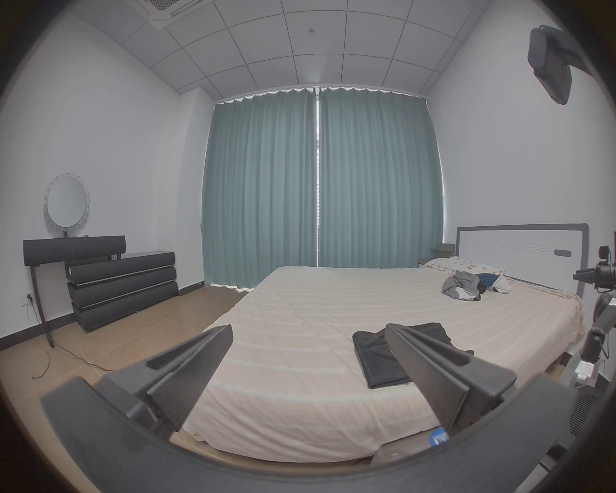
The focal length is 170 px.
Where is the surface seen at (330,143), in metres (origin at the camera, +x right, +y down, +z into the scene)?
(0.296, -1.311, 1.882)

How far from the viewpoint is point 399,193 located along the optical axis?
1851 millimetres

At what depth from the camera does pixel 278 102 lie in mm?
1898

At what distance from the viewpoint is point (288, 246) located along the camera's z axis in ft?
6.65

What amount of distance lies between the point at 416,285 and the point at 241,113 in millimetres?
2995

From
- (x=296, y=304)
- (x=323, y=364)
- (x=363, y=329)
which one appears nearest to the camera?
(x=323, y=364)

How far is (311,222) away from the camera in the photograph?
6.483 ft

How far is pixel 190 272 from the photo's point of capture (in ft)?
6.29

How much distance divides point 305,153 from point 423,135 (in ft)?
5.53

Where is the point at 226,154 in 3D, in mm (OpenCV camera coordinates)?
(-1143, -1309, 2025)

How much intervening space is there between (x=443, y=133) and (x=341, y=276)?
2.33 metres

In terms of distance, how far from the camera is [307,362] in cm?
36.7

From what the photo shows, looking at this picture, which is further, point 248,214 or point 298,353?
point 248,214

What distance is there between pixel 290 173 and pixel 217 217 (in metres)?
1.15

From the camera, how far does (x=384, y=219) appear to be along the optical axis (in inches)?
74.69

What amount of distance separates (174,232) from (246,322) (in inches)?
72.17

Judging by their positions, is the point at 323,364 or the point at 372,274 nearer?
the point at 323,364

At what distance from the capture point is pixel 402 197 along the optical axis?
185.1 cm

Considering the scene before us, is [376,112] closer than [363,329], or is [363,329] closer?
[363,329]

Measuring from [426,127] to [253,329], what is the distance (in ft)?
9.80

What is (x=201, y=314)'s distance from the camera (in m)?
1.36

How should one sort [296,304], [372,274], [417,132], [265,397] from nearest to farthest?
[265,397]
[296,304]
[372,274]
[417,132]

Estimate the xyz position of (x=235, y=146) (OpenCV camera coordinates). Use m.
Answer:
(-1.008, -1.407, 2.007)
